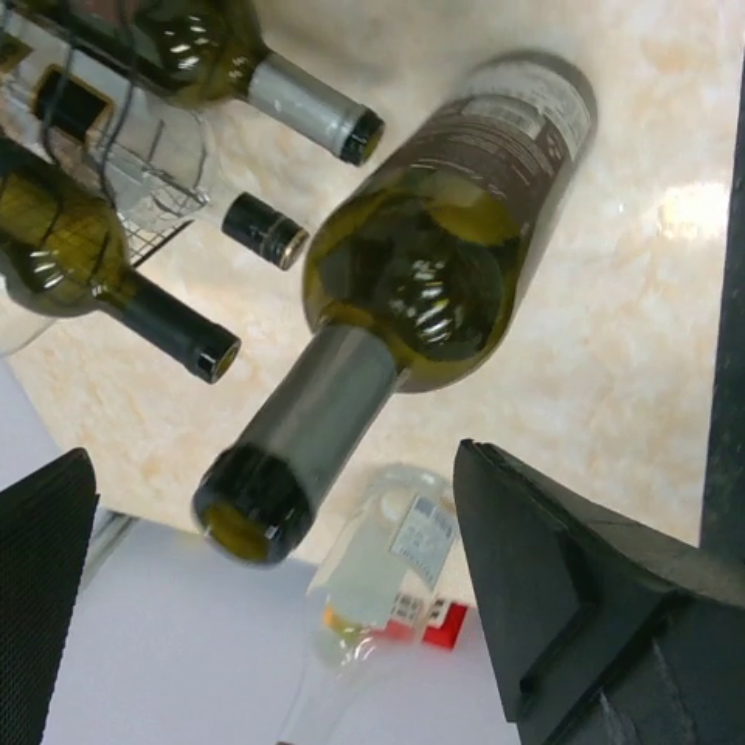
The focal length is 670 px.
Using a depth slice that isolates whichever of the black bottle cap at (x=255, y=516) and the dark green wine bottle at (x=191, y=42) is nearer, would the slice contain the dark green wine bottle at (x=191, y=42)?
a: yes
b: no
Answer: b
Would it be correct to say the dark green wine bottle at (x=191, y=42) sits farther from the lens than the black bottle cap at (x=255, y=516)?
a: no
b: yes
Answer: b
